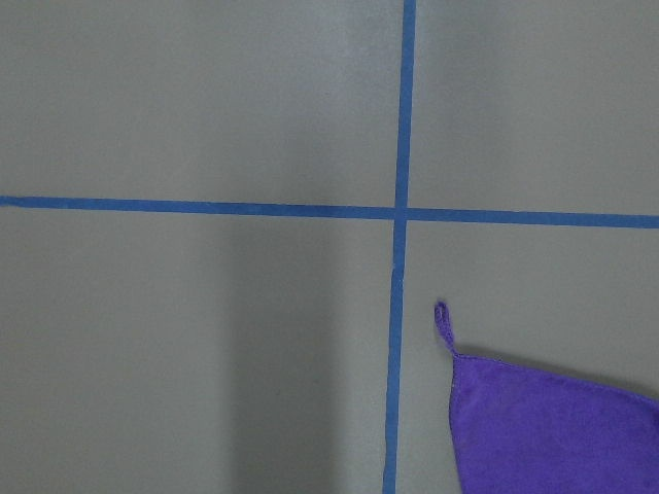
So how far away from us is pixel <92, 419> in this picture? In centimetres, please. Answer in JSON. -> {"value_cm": 40.4}
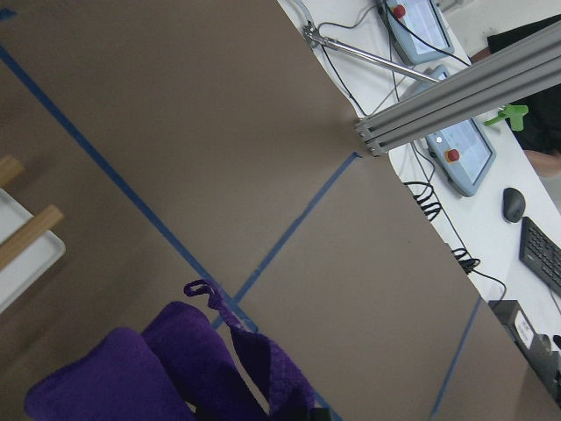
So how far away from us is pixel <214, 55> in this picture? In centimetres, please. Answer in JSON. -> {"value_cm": 57.1}
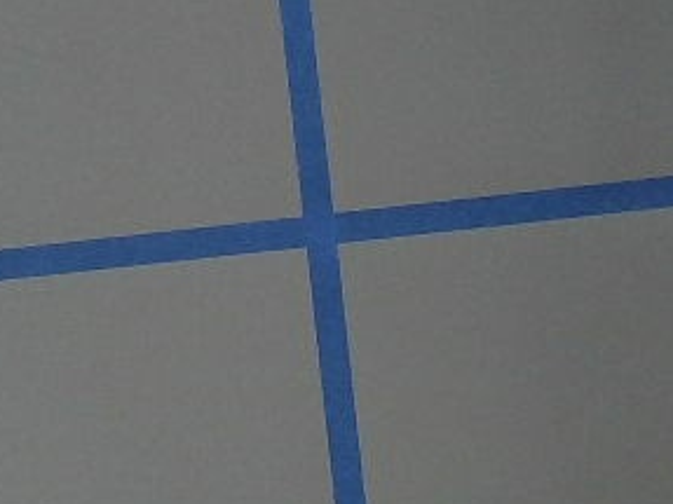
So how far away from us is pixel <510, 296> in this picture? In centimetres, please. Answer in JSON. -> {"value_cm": 35.7}
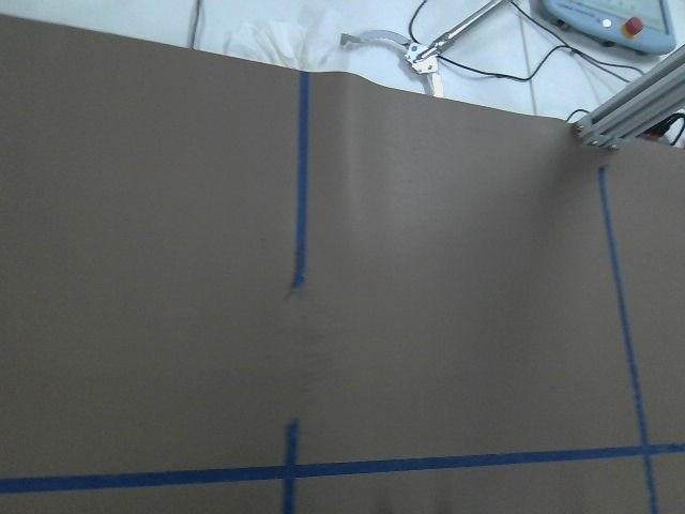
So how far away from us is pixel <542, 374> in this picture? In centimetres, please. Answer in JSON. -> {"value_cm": 52.6}
